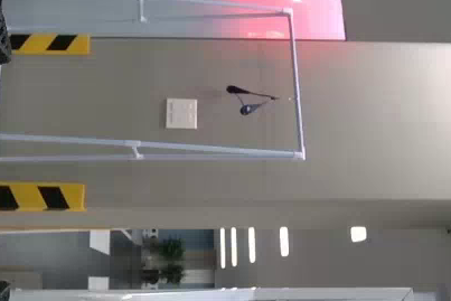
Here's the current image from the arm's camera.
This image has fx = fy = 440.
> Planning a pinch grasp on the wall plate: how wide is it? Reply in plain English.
The wall plate is approximately 0.4 feet in width.
